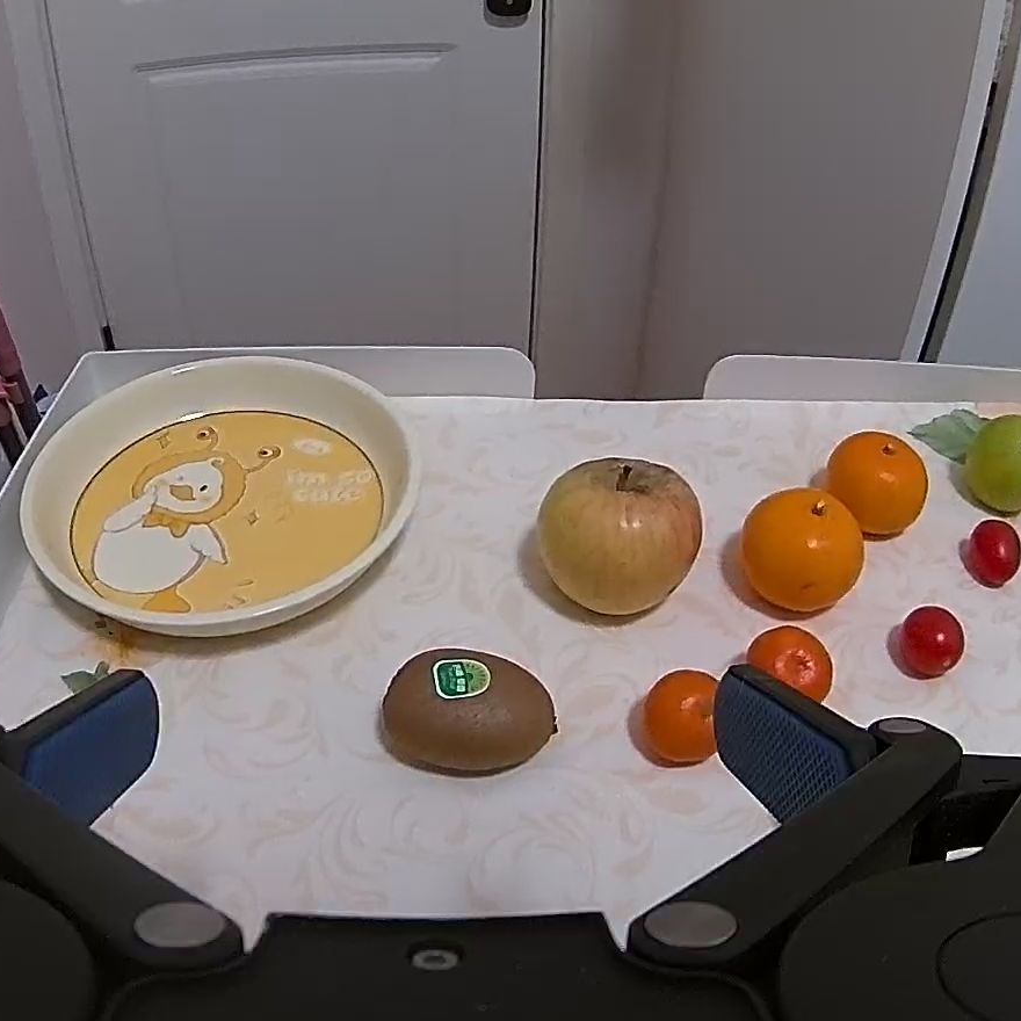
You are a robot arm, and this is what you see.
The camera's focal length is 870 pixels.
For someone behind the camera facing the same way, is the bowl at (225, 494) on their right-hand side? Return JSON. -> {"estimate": "no"}
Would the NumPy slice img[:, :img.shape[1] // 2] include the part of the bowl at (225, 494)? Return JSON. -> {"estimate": "yes"}
